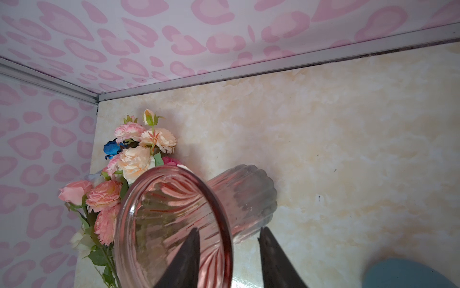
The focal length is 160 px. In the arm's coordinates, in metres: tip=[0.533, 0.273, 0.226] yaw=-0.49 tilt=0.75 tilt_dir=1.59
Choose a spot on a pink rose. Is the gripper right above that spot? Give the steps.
Pink rose: at (72, 192)
Going straight down, the gripper lands at: (226, 236)
Offset right in the picture ≈ -0.418 m
Offset up in the picture ≈ -0.004 m
Picture right, in the arm's axes = (cos(yaw), sin(yaw)) = (cos(-0.49), sin(-0.49)) = (0.882, -0.471)
Picture up, in the arm's axes = (-sin(yaw), cos(yaw)) = (0.471, 0.882)
Move = offset right × picture right + offset up × picture up = -0.418 × (0.882, -0.471) + (-0.004) × (0.471, 0.882) = (-0.371, 0.193) m
Goal = tip + move = (0.533, 0.273) + (-0.371, 0.193) = (0.162, 0.466) m
Length of the move = √((-0.371)² + 0.193²) = 0.418 m
Lined up (within 0.02 m)? 0.418 ≥ 0.02, so no
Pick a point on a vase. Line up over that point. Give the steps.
Vase: at (170, 203)
Going straight down, the gripper lands at: (226, 236)
Offset right in the picture ≈ -0.061 m
Offset up in the picture ≈ 0.010 m
Picture right, in the arm's axes = (cos(yaw), sin(yaw)) = (cos(-0.49), sin(-0.49)) = (0.882, -0.471)
Picture up, in the arm's axes = (-sin(yaw), cos(yaw)) = (0.471, 0.882)
Move = offset right × picture right + offset up × picture up = -0.061 × (0.882, -0.471) + 0.010 × (0.471, 0.882) = (-0.049, 0.038) m
Goal = tip + move = (0.533, 0.273) + (-0.049, 0.038) = (0.484, 0.311) m
Length of the move = √((-0.049)² + 0.038²) = 0.062 m
Lined up before moving (within 0.02 m)? 0.062 ≥ 0.02, so no
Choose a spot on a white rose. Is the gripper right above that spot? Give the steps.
White rose: at (136, 161)
Going straight down, the gripper lands at: (226, 236)
Offset right in the picture ≈ -0.241 m
Offset up in the picture ≈ 0.055 m
Picture right, in the arm's axes = (cos(yaw), sin(yaw)) = (cos(-0.49), sin(-0.49)) = (0.882, -0.471)
Picture up, in the arm's axes = (-sin(yaw), cos(yaw)) = (0.471, 0.882)
Move = offset right × picture right + offset up × picture up = -0.241 × (0.882, -0.471) + 0.055 × (0.471, 0.882) = (-0.187, 0.162) m
Goal = tip + move = (0.533, 0.273) + (-0.187, 0.162) = (0.346, 0.435) m
Length of the move = √((-0.187)² + 0.162²) = 0.247 m
Lined up (within 0.02 m)? 0.247 ≥ 0.02, so no
